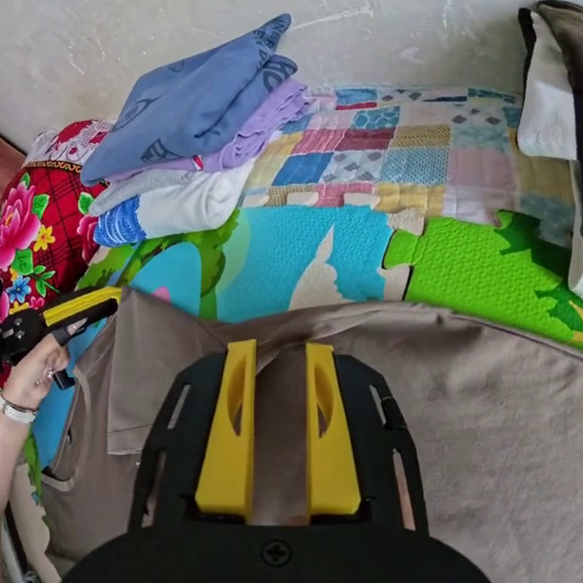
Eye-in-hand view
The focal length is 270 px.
**Question:** how far away is the spot at pixel (x=241, y=305) from the camera in this shot
**Answer:** around 33.2 cm

**Question:** how far away is the spot at pixel (x=399, y=162) from the camera in this shot
**Answer:** around 35.4 cm

**Question:** What is the depth value of the spot at pixel (x=433, y=459)?
**Answer:** around 15.3 cm

**Question:** If you stretched a string from the spot at pixel (x=241, y=305) straight to the spot at pixel (x=263, y=280), how long would it be?
**Answer:** around 4.2 cm

**Question:** Distance of the spot at pixel (x=433, y=459) relative to the spot at pixel (x=79, y=371)?
**Answer:** around 55.4 cm

**Question:** Given 20 cm, is the spot at pixel (x=79, y=371) nearer the camera than that? True or false?
**Answer:** false

**Question:** Camera distance of the spot at pixel (x=180, y=158)?
**Answer:** around 36.1 cm

